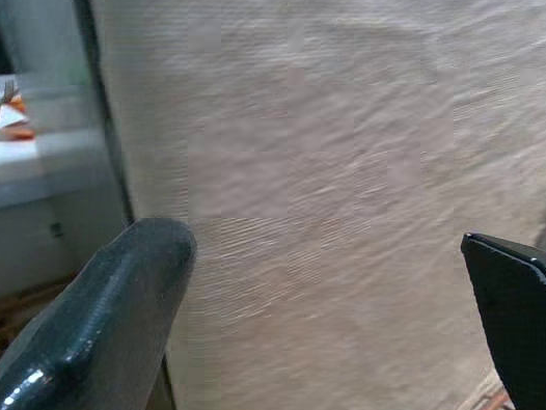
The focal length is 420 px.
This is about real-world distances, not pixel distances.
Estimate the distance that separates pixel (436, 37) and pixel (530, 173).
163 millimetres

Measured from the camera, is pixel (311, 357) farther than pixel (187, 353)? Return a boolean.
true

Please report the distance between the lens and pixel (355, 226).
201 millimetres

